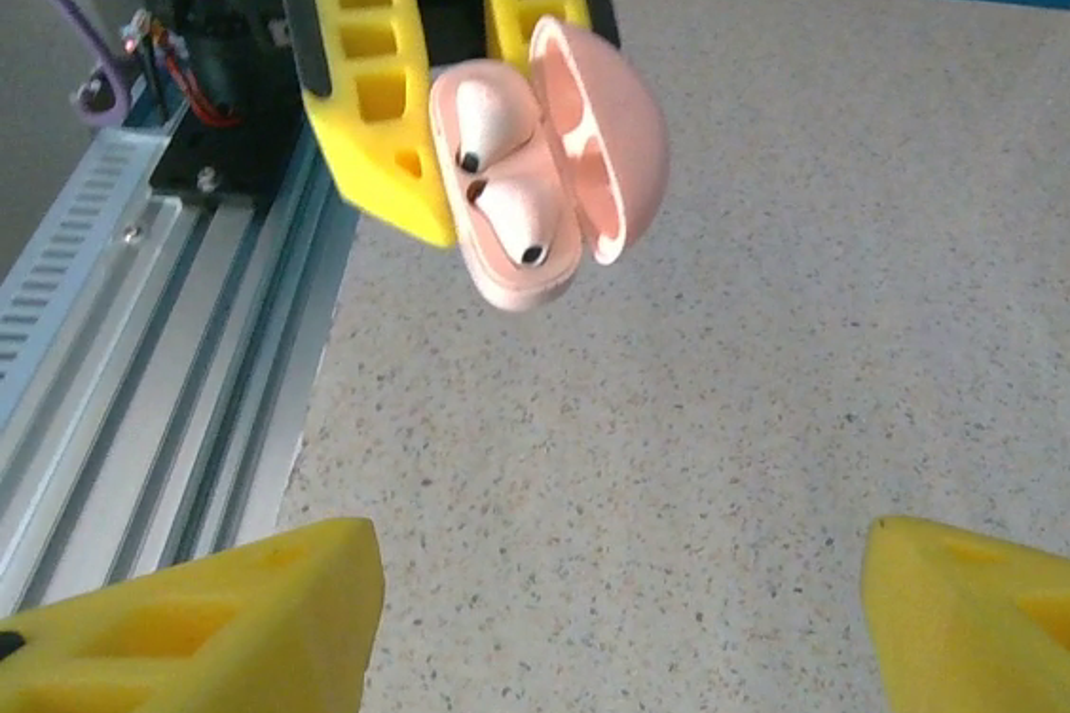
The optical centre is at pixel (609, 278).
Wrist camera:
[request] Where in 3D space is the earbud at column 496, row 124, relative to the camera? Use the camera axes x right, y down, z forward and give the answer in centimetres.
[reply] (-2.1, -2.8, 13.5)
